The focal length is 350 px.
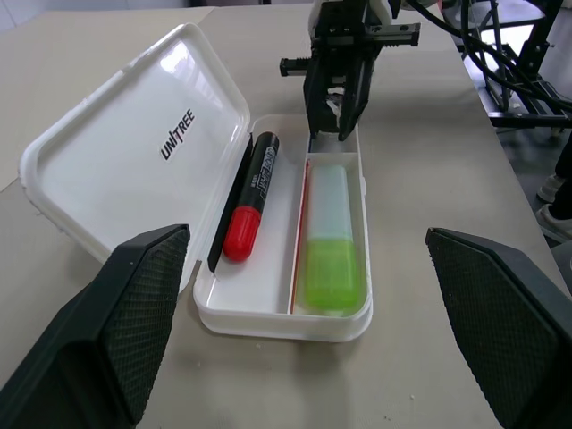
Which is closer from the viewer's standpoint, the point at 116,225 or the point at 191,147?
the point at 116,225

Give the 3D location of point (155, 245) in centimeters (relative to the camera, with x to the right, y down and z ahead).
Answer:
(-3.0, 0.7, 8.0)

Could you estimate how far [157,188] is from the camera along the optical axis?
0.598 ft

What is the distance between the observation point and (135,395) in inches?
2.64

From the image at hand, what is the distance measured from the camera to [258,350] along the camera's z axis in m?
0.17

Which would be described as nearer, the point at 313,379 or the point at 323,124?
the point at 313,379

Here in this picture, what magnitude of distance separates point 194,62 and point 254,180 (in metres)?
0.09

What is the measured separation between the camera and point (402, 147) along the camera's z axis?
0.28 meters

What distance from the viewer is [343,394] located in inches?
6.05

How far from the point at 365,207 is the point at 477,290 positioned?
161 mm

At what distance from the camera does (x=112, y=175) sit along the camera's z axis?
6.26 inches

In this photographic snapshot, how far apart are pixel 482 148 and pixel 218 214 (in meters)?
0.21

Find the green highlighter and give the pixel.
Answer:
[331,242]

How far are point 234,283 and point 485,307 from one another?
5.71 inches

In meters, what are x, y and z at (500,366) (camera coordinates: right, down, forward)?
(0.042, 0.030, 0.068)

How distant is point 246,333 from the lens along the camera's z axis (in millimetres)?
172

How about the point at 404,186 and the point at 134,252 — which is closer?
the point at 134,252

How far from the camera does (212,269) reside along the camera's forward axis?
0.20 meters
